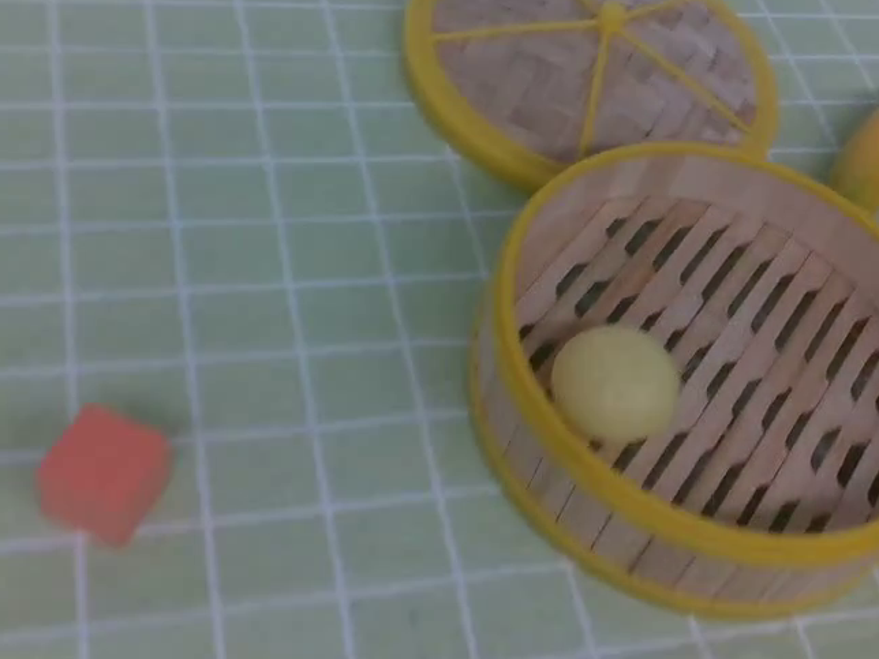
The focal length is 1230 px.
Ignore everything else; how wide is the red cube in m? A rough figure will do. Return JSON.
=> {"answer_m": 0.05}
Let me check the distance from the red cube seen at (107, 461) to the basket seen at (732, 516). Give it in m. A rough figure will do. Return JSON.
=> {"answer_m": 0.26}
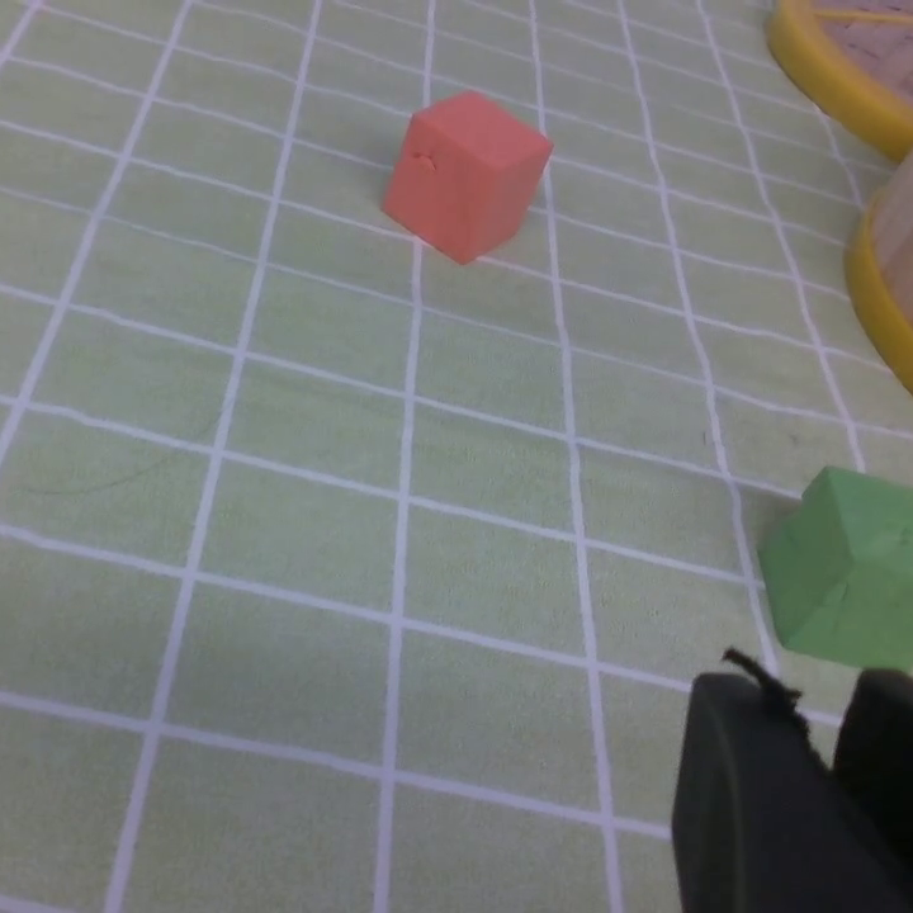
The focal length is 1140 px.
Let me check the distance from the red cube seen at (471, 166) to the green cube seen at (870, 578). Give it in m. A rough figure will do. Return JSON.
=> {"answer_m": 0.17}
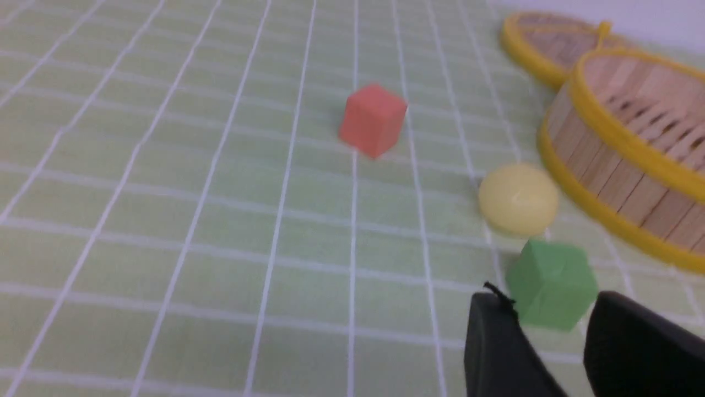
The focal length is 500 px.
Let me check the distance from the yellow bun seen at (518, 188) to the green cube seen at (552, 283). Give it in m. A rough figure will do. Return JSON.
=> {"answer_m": 0.08}
